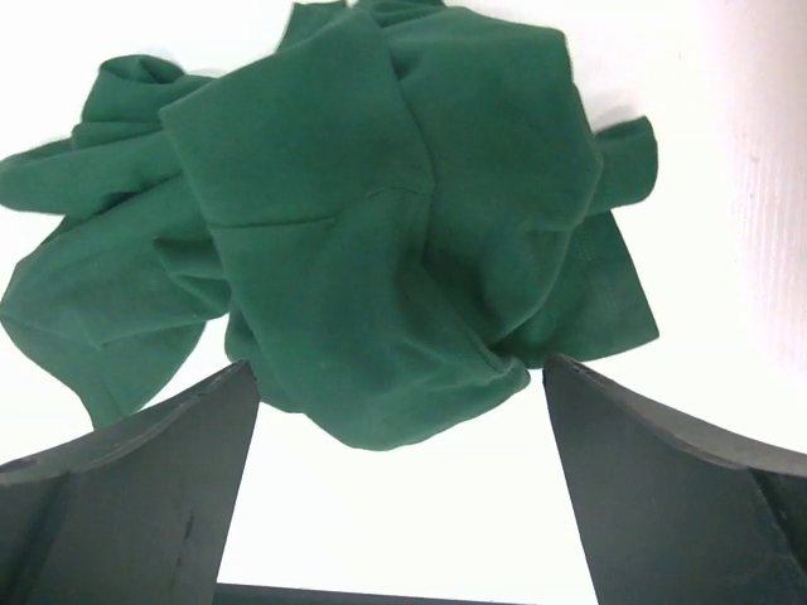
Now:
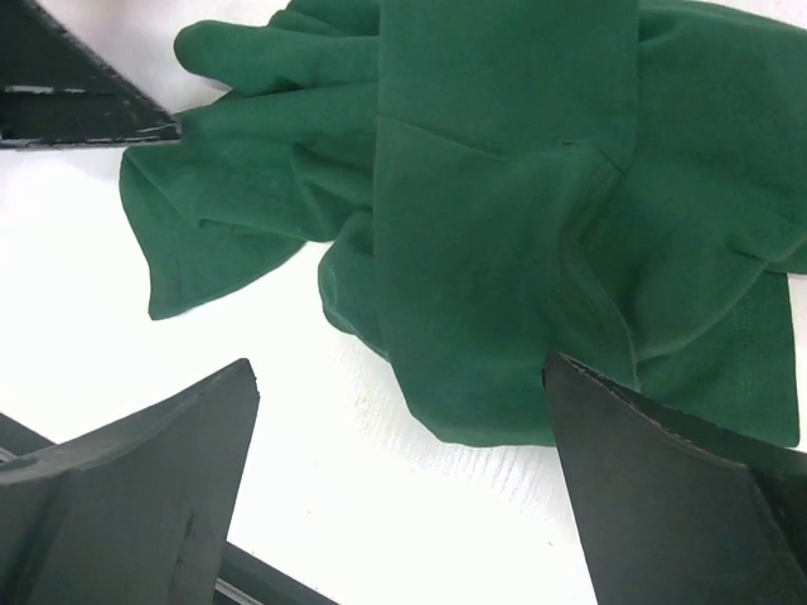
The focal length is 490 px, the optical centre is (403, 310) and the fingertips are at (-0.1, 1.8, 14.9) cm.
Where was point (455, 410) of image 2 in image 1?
[382, 431]
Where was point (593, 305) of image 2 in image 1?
[440, 323]
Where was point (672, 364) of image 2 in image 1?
[546, 310]
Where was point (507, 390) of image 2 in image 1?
[415, 403]
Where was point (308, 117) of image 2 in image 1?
[152, 219]
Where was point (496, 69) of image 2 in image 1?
[288, 148]
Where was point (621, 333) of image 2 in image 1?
[467, 337]
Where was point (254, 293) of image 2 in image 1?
[182, 380]
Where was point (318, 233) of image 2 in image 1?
[212, 312]
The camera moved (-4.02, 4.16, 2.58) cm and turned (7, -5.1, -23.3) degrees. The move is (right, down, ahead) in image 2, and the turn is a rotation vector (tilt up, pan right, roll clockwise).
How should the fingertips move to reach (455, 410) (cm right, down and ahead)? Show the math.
Same point in image 1: (382, 431)
Lens distortion: small
Without the rotation = (382, 431) rotated by (-7, 5.1, 23.3) degrees = (365, 484)
Disparity in x = 365 - 455 = -90 px
Pixels from centre = 365 - 403 = -38 px
Depth = (focal length × move right - pixels from centre × move ahead) / disparity = (490 × (-4.02) - (-38) × 2.58) / (-90) = (-1969.8 - (-98.04)) / (-90) = -1871.76 / (-90) = 20.8 cm
Right of the camera = (x - centre x) × depth / focal length = (455 - 403) × 20.8 / 490 = 2.2 cm
Down from the camera = (y - centre y) × depth / focal length = (410 - 310) × 20.8 / 490 = 4.2 cm
Offset = (right, down, depth) - fingertips = (2.2, 4.2, 20.8) - (-0.1, 1.8, 14.9) = (2.3, 2.4, 5.9) cm
Is that point where the fingertips would close? no
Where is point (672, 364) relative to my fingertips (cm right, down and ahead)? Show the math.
Same point in image 1: (546, 310)
Lens distortion: small
Without the rotation = (546, 310) rotated by (-7, 5.1, 23.3) degrees = (571, 438)
Disparity in x = 571 - 672 = -101 px
Pixels from centre = 571 - 403 = 168 px
Depth = (focal length × move right - pixels from centre × move ahead) / disparity = (490 × (-4.02) - 168 × 2.58) / (-101) = (-1969.8 - 433.44) / (-101) = -2403.24 / (-101) = 23.8 cm
Right of the camera ≈ 13.2 cm
Down from the camera ≈ 2.7 cm
Offset = (right, down, depth) - fingertips = (13.2, 2.7, 23.8) - (-0.1, 1.8, 14.9) = (13.3, 0.9, 8.9) cm
Is that point where the fingertips would close? no
